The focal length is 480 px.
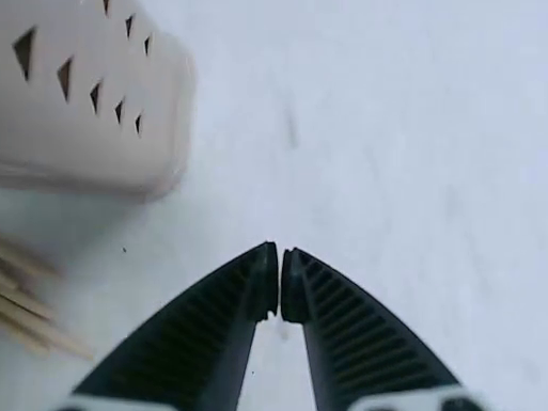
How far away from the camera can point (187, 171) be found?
0.222 m

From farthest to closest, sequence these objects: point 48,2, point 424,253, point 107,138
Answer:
point 424,253, point 107,138, point 48,2

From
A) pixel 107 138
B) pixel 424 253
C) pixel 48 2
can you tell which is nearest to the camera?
pixel 48 2

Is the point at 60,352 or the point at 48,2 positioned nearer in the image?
the point at 48,2

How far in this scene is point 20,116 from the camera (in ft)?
0.366

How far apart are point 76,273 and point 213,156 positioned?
0.080 metres

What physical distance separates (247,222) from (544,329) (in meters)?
0.136

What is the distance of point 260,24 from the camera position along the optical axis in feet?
0.736

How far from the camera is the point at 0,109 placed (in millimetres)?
104

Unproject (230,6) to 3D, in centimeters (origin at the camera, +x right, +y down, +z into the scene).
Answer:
(-2.0, -9.3, 22.7)

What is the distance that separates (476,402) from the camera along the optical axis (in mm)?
77

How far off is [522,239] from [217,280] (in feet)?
0.484

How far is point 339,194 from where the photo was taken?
214 mm

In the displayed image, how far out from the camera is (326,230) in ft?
0.699

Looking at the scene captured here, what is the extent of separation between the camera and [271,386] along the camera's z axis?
21.0cm

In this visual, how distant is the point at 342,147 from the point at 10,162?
134 millimetres

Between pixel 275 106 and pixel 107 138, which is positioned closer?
pixel 107 138

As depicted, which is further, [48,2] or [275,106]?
[275,106]

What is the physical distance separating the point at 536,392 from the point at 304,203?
127 millimetres

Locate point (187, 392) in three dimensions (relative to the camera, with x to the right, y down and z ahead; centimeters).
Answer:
(-1.5, 3.2, 8.5)

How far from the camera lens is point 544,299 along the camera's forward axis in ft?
0.658

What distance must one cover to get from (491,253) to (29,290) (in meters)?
0.205

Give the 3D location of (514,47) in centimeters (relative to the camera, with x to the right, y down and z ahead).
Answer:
(10.8, -7.1, 21.1)
